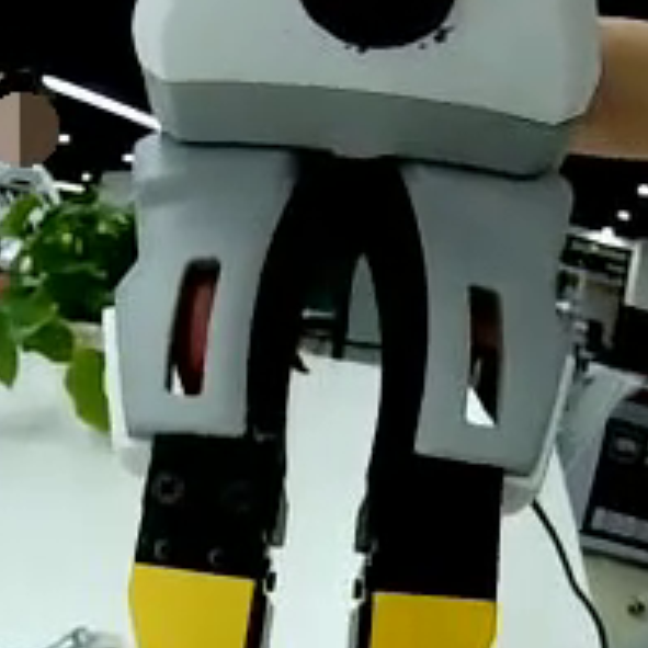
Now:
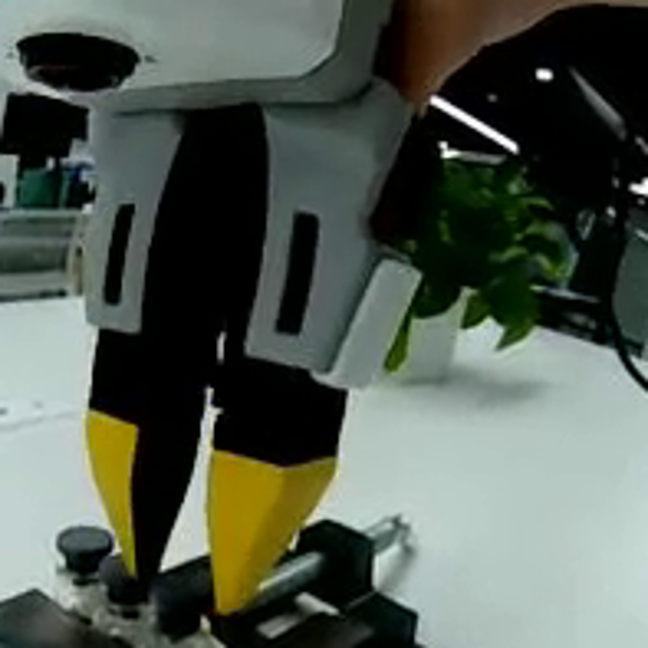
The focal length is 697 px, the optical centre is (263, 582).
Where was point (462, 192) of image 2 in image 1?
hidden
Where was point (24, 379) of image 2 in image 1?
out of view
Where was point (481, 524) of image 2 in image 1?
hidden
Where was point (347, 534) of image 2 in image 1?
out of view
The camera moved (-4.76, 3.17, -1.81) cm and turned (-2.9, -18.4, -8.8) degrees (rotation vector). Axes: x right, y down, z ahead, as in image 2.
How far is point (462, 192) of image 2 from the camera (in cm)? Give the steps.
In image 1: hidden, so can't triangulate
Depth ≈ 64.9 cm
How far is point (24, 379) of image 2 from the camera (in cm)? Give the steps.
In image 1: out of view, so can't triangulate
Depth ≈ 62.5 cm
